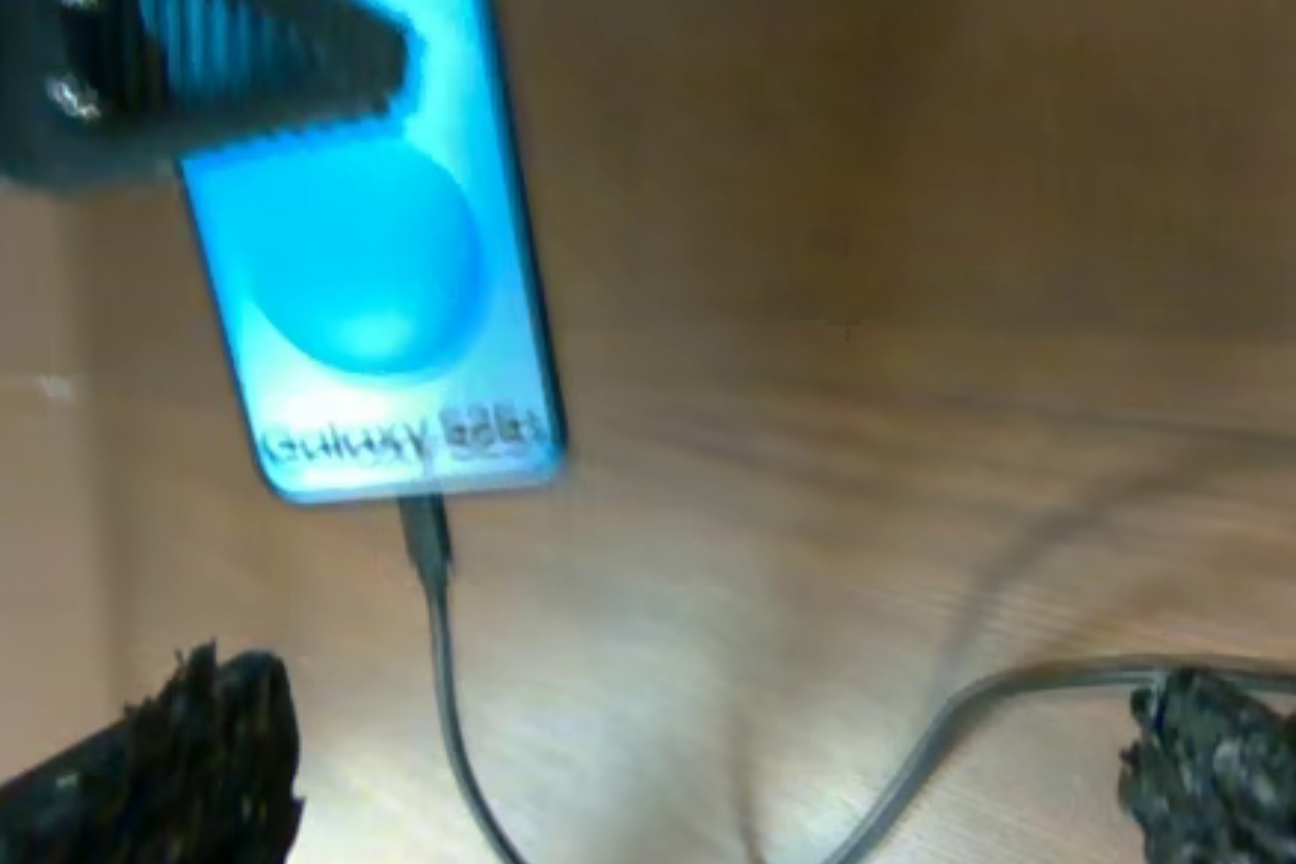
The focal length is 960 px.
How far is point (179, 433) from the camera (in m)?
0.660
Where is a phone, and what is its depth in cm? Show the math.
Pixel: (362, 217)
Edges: (184, 182), (510, 123)
Size in pixels = sqrt((510 - 184)^2 + (182 - 123)^2) = 331 px
Physical size ≈ 7.5 cm
Distance = focal length * physical size / size in pixels = 960 * 7.5 / 331 = 21.8 cm
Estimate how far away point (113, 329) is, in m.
0.778
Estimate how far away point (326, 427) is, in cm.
21.8
